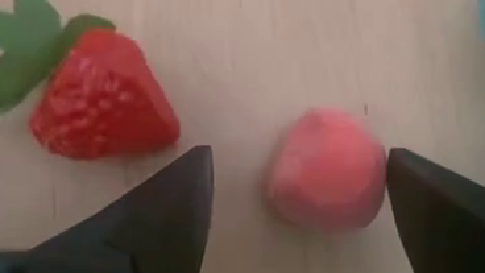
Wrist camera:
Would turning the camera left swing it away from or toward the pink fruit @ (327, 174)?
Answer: Away from
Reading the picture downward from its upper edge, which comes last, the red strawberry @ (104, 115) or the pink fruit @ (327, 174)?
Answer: The pink fruit
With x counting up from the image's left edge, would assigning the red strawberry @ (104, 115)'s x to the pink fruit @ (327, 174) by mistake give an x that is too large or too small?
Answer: Too small
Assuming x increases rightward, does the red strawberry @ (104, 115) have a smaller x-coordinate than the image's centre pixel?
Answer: Yes
